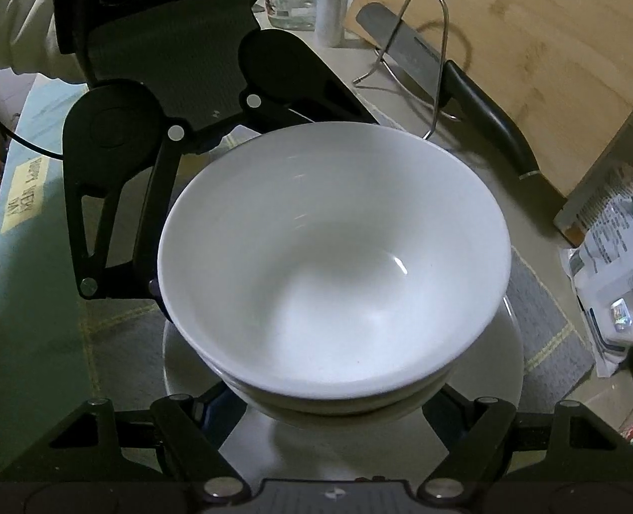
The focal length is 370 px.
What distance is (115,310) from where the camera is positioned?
0.732 feet

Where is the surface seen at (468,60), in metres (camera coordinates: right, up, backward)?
(0.135, 0.183, -0.287)

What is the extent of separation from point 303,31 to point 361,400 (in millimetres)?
625

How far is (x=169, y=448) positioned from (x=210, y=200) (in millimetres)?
84

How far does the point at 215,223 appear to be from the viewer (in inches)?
5.06

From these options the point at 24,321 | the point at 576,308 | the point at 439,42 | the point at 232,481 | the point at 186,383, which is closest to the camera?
the point at 232,481

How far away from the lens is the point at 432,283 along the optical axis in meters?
0.13

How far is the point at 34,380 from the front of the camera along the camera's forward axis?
7.41 inches

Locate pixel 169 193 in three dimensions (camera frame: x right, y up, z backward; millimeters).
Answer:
(-58, 26, -138)

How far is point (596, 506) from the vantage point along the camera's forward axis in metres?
0.04

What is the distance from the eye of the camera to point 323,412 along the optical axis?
85 mm

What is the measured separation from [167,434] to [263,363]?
0.165 feet

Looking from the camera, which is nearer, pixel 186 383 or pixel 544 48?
pixel 186 383

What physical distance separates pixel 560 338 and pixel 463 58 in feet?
0.83

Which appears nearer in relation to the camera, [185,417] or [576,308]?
[185,417]

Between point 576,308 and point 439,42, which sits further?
point 439,42

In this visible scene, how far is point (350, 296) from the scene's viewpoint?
14.1cm

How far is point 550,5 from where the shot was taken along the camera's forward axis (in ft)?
0.68

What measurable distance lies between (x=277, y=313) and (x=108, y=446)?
8.2 cm

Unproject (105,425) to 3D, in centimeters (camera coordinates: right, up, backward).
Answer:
(-5.0, -3.8, -7.0)

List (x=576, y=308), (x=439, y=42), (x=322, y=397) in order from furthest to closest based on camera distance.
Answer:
(x=439, y=42)
(x=576, y=308)
(x=322, y=397)

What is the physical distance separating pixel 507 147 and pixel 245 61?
7.97 inches

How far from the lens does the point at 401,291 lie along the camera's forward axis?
5.42 inches
